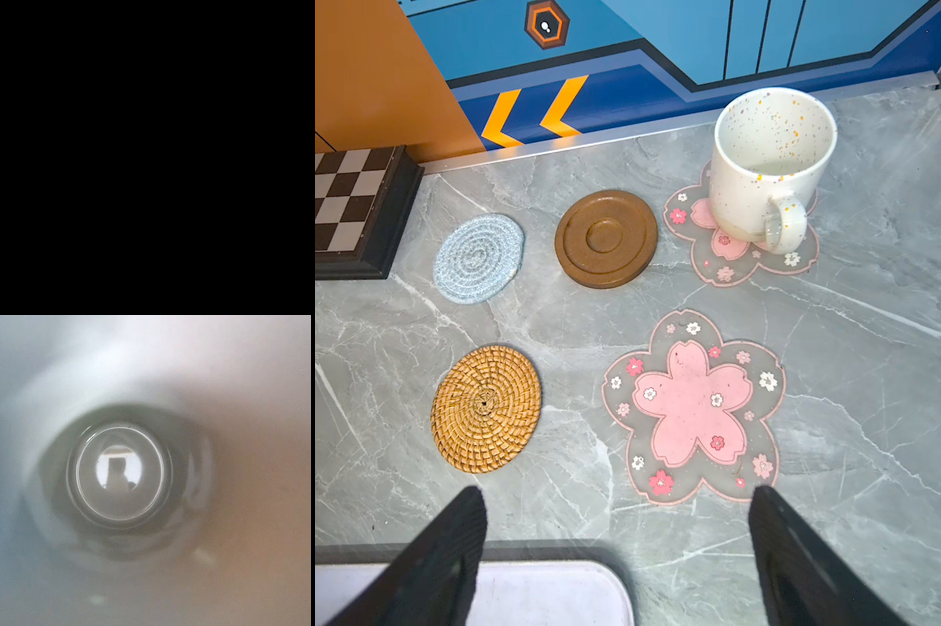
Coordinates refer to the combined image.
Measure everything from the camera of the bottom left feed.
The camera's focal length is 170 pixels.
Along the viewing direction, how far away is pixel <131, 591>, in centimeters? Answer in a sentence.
Pixel <131, 591> appears at a camera distance of 7.0 cm.
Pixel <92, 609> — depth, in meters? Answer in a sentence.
The range from the camera to pixel <92, 609> is 0.056 m.
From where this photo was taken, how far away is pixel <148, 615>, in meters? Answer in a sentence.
Relative to the camera, pixel <148, 615> sits at a depth of 0.079 m.
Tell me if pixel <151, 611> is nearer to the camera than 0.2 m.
yes
